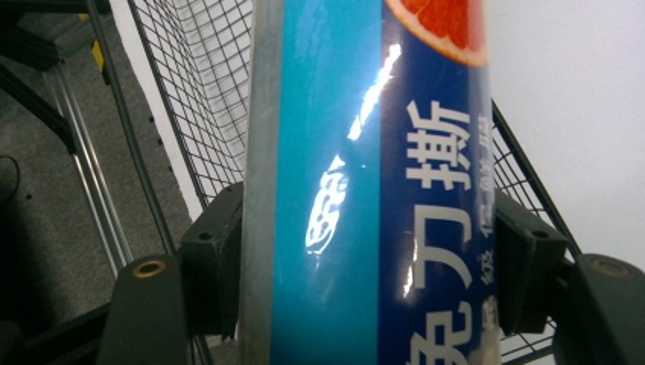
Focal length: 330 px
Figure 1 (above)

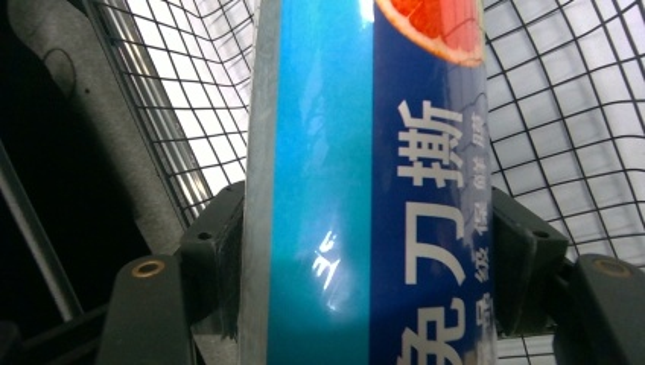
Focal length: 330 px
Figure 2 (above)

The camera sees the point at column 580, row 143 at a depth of 12.9 cm.
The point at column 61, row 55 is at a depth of 125.3 cm.
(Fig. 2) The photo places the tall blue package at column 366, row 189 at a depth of 5.8 cm.
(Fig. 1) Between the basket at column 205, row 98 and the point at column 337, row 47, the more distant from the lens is the basket at column 205, row 98.
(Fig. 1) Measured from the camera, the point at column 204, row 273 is 7.0 cm away.
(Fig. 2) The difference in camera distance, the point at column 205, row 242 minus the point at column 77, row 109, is -121.6 cm.
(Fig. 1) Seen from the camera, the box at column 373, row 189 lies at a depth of 5.9 cm.
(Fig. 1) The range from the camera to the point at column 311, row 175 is 6.1 cm.
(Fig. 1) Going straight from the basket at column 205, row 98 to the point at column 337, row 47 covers 23.1 cm.
